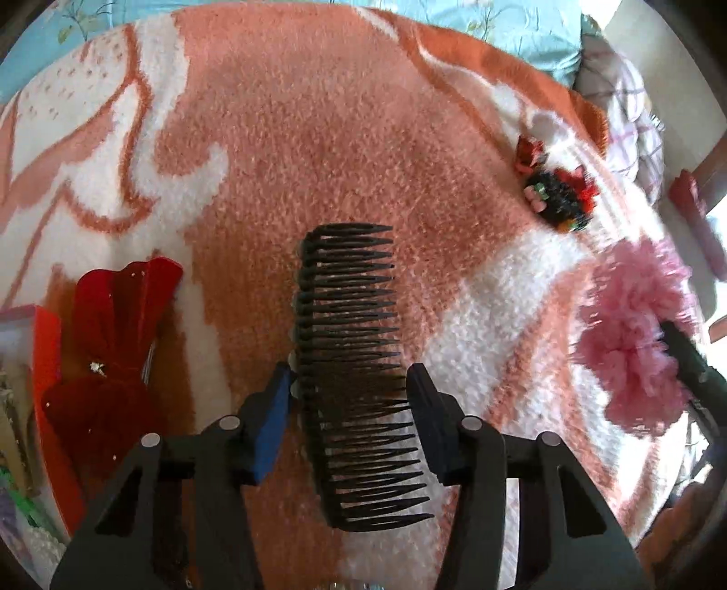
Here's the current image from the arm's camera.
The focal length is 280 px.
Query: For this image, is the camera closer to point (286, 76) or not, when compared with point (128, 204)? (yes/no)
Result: no
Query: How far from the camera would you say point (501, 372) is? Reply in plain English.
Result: Roughly 128 millimetres.
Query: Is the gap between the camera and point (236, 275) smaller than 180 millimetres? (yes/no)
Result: yes
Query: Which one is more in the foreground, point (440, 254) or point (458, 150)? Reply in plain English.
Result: Going with point (440, 254).
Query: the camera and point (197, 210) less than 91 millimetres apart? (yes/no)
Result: no
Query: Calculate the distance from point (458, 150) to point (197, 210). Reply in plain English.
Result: Around 183 millimetres.
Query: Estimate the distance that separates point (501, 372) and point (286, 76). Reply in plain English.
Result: 267 millimetres or so.
